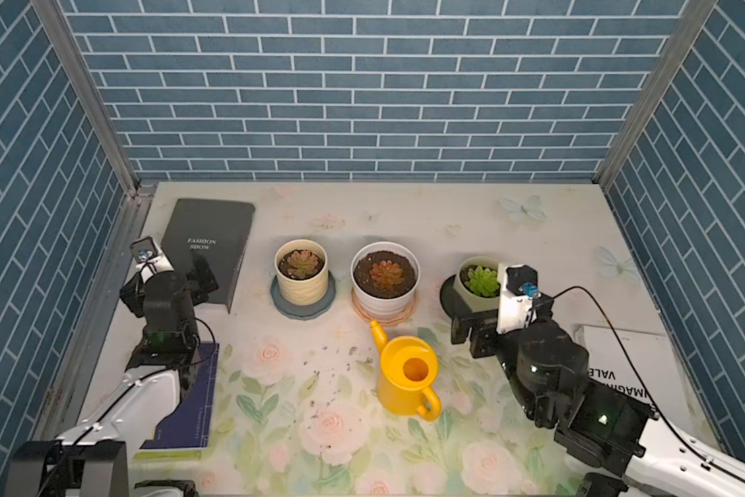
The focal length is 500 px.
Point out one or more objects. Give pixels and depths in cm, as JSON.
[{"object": "red succulent", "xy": [388, 274], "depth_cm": 93.5}, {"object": "grey-blue saucer", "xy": [300, 312], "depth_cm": 99.1}, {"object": "cream ribbed plant pot", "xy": [301, 264], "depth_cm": 96.9}, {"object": "pink-green succulent", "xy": [298, 264], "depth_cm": 97.1}]
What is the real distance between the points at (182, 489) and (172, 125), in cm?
77.2
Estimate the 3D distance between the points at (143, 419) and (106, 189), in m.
0.778
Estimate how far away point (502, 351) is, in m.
0.638
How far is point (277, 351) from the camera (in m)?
0.951
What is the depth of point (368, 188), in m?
1.230
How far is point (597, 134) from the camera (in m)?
1.168
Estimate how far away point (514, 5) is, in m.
0.931
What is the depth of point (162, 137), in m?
1.168
